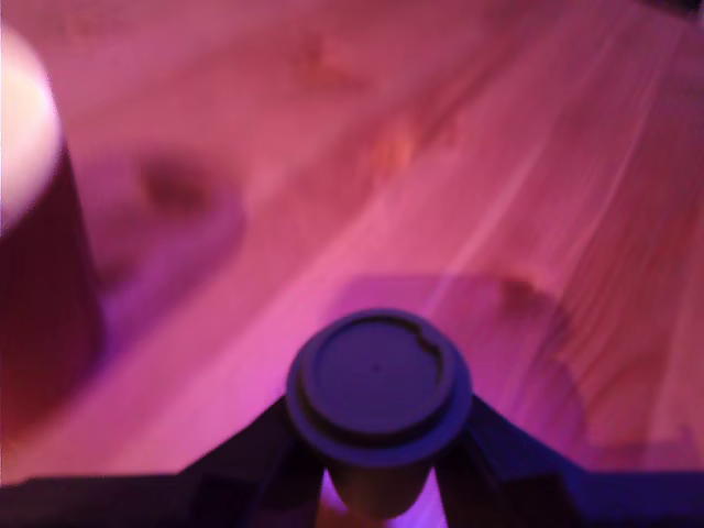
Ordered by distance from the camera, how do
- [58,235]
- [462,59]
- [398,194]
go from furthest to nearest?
[462,59]
[398,194]
[58,235]

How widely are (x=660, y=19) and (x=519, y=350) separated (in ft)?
1.414

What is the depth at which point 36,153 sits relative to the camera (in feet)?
0.339

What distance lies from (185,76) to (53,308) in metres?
0.188

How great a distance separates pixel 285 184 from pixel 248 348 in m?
0.088

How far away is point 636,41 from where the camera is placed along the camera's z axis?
0.412 meters

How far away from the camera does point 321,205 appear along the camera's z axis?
22.6cm

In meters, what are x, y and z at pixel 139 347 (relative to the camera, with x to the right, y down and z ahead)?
(-0.073, 0.026, 0.168)

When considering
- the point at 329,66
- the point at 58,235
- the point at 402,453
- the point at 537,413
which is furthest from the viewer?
the point at 329,66

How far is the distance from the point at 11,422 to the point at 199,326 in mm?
60

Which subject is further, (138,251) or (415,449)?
(138,251)

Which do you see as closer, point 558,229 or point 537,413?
point 537,413

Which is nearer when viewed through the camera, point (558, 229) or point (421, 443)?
point (421, 443)

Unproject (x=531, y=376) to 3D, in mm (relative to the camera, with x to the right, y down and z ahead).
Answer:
(66, 40, 186)

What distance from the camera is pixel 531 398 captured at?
0.180 m

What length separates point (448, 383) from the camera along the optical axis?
84 millimetres

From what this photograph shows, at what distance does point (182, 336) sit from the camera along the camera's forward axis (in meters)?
0.173

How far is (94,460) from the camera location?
0.144 m

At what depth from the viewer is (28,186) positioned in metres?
0.098

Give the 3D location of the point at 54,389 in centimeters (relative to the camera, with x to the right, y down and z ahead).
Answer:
(-8.5, 3.4, 14.0)

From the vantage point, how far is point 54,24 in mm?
281

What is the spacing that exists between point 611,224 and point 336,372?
21.1cm

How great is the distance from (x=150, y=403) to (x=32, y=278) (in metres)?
0.062
